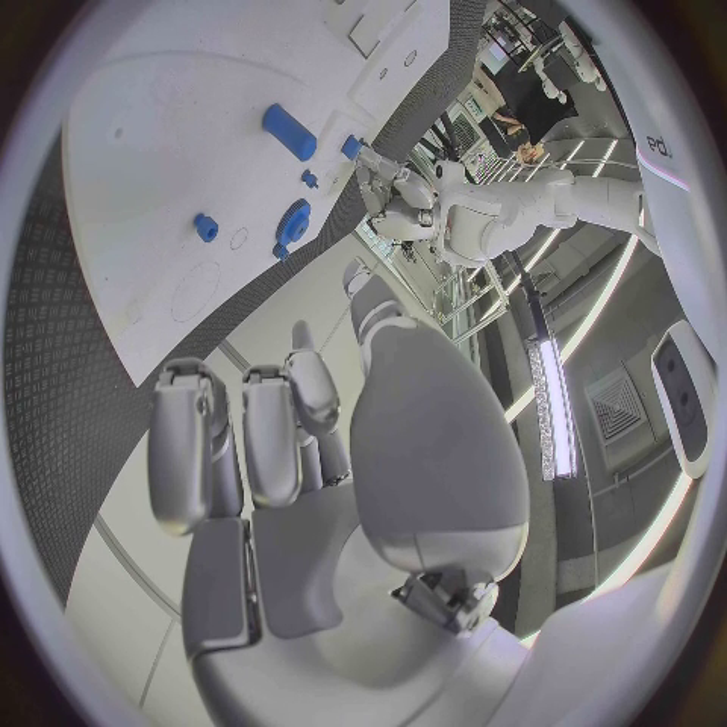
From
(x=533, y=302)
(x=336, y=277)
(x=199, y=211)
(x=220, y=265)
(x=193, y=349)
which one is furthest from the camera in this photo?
(x=336, y=277)

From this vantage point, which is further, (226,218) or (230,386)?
(230,386)

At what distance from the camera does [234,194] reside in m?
0.129

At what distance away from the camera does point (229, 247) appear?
0.176 meters

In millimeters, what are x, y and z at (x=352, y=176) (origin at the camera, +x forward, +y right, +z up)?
(335, -8, 292)

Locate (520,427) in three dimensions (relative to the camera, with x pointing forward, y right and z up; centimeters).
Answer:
(176.1, 178.0, -55.8)

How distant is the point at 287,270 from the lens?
1.362 ft

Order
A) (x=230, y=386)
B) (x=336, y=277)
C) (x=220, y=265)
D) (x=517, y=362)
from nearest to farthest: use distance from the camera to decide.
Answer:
(x=220, y=265), (x=230, y=386), (x=336, y=277), (x=517, y=362)

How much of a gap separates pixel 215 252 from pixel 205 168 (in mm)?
87

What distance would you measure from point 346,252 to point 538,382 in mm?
1328

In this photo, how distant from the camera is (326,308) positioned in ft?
4.439

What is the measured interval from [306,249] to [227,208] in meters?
0.323

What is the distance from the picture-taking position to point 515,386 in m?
1.967

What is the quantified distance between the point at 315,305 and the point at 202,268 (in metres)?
1.184

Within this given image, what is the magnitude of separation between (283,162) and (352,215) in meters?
0.462

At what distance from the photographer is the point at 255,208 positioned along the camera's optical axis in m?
0.170

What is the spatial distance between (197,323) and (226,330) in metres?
0.116

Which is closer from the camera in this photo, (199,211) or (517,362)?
(199,211)

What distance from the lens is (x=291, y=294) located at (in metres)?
1.214

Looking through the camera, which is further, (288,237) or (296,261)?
(296,261)

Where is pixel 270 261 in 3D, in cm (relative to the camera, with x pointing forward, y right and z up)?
(29.6, -13.8, 13.2)

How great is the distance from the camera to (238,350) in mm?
952

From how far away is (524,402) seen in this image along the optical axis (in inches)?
49.28
